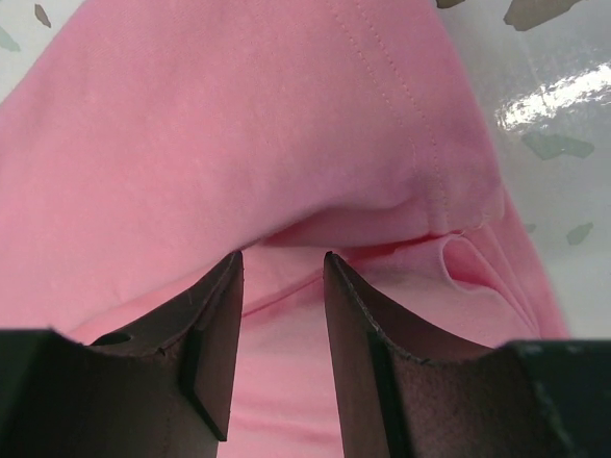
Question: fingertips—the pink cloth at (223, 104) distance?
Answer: Close to 6.0 centimeters.

